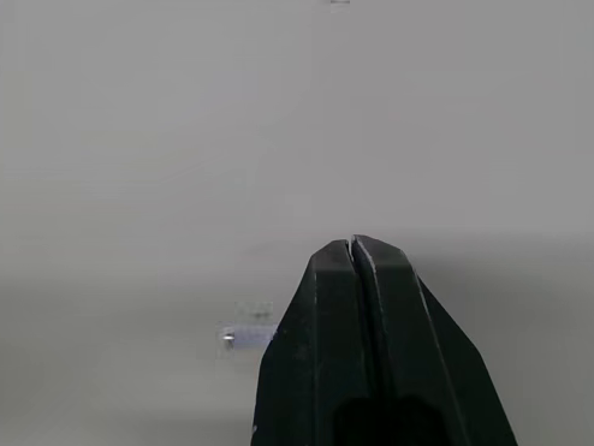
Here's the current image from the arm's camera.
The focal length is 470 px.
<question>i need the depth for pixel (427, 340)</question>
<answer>64 millimeters</answer>
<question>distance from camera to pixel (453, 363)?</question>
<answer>63 millimeters</answer>
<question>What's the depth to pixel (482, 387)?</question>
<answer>61 millimeters</answer>
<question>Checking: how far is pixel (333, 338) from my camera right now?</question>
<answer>65 millimeters</answer>
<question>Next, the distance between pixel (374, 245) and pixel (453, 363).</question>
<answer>28 millimeters</answer>
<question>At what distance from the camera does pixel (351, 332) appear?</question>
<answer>66 millimeters</answer>
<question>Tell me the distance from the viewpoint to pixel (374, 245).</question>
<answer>86 millimeters</answer>
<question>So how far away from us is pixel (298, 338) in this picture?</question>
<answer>67 millimeters</answer>
